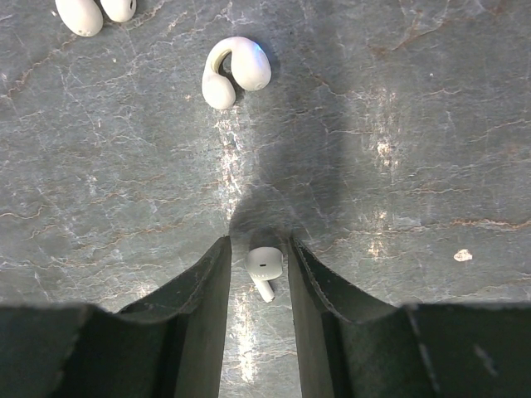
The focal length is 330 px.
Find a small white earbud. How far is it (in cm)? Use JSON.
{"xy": [264, 260], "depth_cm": 15.4}
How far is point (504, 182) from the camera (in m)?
0.126
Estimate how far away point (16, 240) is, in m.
0.180
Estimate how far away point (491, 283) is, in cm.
14.3
